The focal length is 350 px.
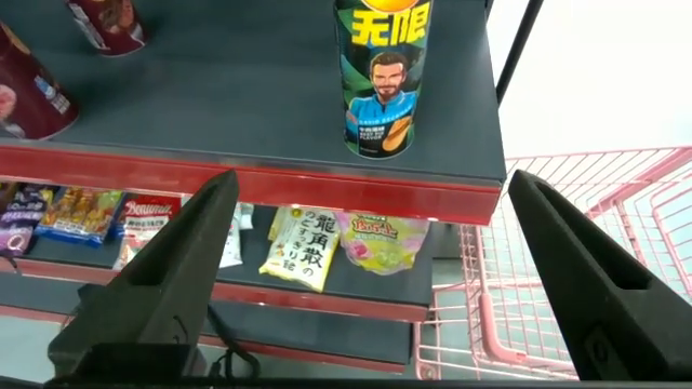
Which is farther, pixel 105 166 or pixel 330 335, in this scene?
pixel 330 335

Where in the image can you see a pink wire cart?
[638, 238]

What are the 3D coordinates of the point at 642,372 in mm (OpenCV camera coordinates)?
(56, 33, 66)

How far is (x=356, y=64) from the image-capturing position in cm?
23.2

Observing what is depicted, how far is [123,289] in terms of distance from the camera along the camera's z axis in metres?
0.075

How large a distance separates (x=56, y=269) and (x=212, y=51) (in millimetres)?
653

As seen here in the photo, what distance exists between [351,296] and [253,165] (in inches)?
16.64

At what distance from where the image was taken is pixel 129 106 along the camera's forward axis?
375 millimetres

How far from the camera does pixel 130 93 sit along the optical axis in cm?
38.7

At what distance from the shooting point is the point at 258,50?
41.9 centimetres

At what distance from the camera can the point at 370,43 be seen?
0.709 ft

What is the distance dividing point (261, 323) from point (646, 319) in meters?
1.073

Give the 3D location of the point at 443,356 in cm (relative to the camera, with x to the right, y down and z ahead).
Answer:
(29.9, 47.0, 104.5)

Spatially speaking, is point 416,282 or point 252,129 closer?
point 252,129

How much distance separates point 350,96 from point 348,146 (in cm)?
6.3

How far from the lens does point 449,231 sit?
4.048 feet

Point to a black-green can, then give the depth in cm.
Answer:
(385,75), 23.5 cm

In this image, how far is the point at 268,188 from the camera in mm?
328

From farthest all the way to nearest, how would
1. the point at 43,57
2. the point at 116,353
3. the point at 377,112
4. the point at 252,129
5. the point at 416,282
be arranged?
the point at 416,282
the point at 43,57
the point at 252,129
the point at 377,112
the point at 116,353
